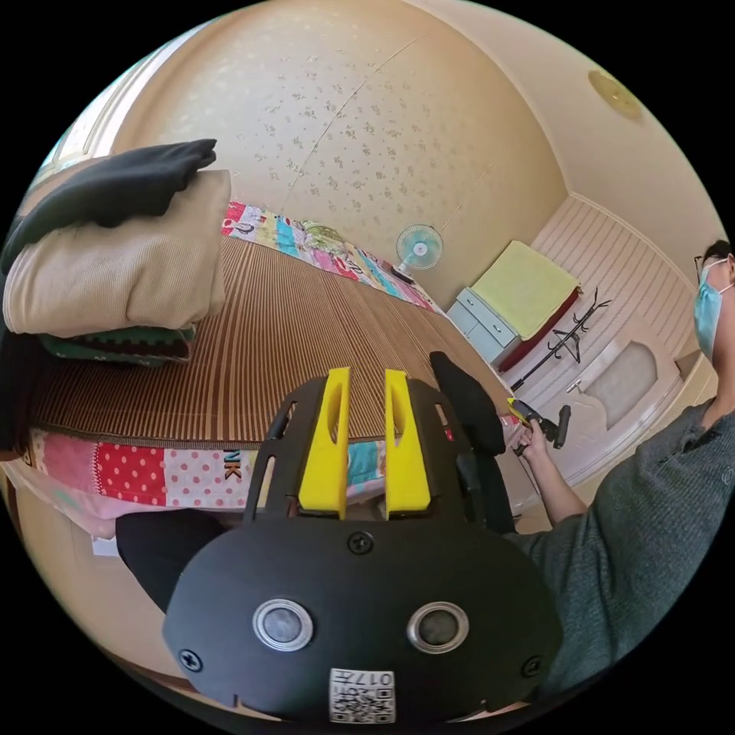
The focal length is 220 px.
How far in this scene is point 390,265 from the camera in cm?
210.7

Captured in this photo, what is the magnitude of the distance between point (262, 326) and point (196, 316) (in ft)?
1.061

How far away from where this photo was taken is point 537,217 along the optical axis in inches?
85.07

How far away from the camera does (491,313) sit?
2489 millimetres

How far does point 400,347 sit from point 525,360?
8.633 feet

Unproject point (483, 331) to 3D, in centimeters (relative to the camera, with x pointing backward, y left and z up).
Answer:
(-255.4, -145.9, 55.3)

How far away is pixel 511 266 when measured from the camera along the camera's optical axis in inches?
94.86

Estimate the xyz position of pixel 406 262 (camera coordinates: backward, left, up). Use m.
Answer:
(-1.879, -0.341, 1.067)

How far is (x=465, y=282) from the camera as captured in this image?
9.084 ft

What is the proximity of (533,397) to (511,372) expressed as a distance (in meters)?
0.473

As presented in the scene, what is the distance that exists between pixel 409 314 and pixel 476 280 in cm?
228.1

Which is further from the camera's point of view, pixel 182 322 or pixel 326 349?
pixel 326 349

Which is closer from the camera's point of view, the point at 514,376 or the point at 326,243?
the point at 326,243

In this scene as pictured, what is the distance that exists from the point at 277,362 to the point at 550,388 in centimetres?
320.1

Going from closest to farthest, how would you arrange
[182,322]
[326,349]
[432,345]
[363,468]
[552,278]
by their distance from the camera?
1. [182,322]
2. [363,468]
3. [326,349]
4. [432,345]
5. [552,278]

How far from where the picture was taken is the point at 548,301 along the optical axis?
2063 mm

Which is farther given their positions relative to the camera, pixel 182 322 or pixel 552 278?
pixel 552 278

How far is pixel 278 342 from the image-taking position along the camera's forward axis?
1.619ft

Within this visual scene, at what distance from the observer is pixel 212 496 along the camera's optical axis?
0.695 ft

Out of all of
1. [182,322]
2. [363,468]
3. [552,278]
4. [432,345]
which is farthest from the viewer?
[552,278]

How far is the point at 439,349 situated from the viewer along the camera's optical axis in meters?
1.107

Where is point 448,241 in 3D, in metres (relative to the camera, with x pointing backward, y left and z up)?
(-2.180, -0.914, 1.572)

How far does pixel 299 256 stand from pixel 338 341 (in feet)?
2.218
